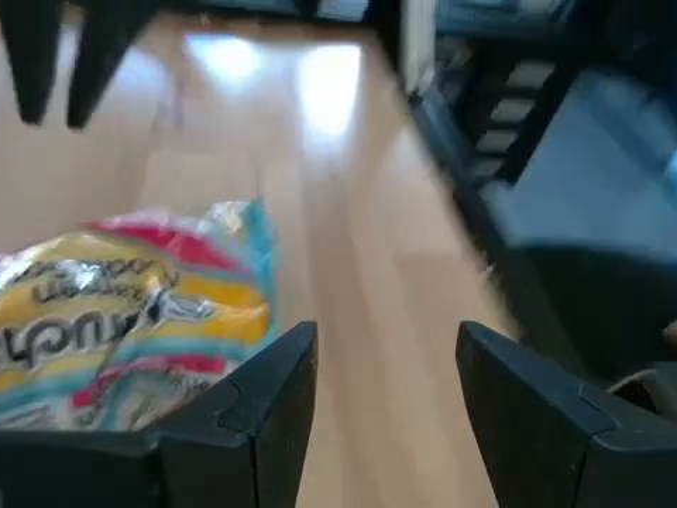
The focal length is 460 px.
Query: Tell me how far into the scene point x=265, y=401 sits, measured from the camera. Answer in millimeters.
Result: 67 mm
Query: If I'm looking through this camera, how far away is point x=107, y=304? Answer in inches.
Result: 6.8 in
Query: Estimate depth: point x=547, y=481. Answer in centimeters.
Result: 6.7 cm
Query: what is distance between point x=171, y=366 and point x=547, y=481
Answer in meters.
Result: 0.134 m
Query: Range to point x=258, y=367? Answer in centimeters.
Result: 7.9 cm
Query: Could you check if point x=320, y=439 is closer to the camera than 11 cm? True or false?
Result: false
